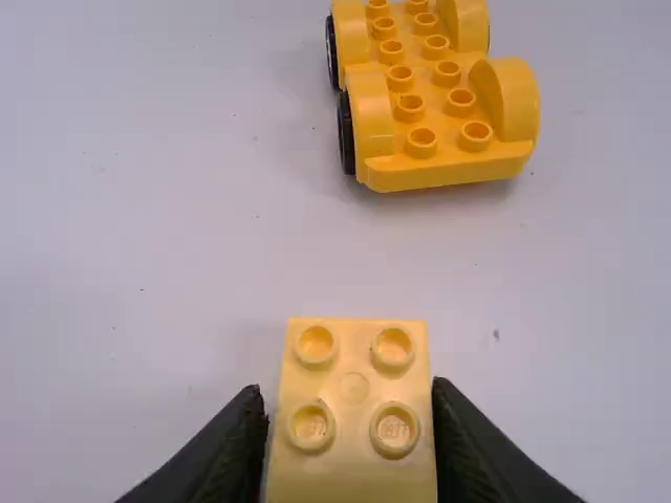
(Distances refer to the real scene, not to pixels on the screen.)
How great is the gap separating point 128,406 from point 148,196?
7.3 cm

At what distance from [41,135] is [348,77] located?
0.130 meters

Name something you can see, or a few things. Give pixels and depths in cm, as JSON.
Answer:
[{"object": "block", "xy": [354, 403], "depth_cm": 8.6}]

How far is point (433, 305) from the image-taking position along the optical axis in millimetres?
117

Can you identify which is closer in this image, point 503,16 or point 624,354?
point 624,354

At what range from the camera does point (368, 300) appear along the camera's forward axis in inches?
4.70

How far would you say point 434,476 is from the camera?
7.9 cm

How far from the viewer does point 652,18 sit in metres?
0.193

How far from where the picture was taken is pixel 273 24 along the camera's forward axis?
20.3cm

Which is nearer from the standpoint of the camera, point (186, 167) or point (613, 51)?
point (186, 167)

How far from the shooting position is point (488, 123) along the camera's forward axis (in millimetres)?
127

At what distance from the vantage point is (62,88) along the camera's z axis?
0.596 feet

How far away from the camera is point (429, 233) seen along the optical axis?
0.131 metres

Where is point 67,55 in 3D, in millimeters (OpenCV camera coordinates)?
(-134, -97, 196)

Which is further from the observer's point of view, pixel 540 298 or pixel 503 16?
pixel 503 16

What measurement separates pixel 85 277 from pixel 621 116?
0.659ft

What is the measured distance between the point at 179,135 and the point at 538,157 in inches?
5.38

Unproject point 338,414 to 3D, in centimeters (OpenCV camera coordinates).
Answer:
(-0.1, 3.3, 8.5)
